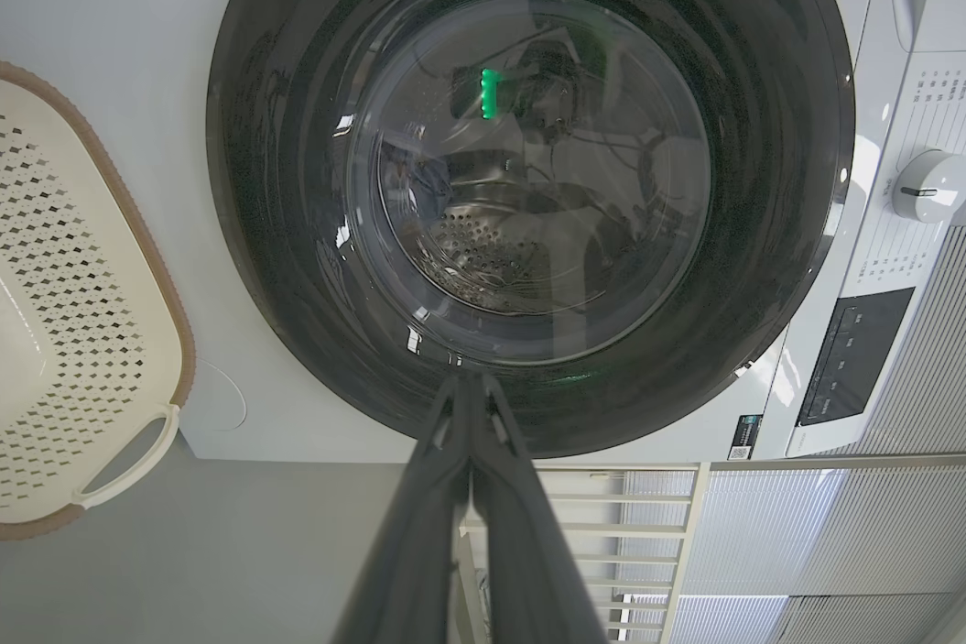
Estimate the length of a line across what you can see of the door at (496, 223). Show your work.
True size ~ 42.1 cm
Edge pixels: (222, 223), (823, 223)
Size in the image = 823 - 222 = 601 px
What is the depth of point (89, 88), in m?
0.328
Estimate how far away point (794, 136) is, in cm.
26.5
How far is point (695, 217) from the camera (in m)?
0.333
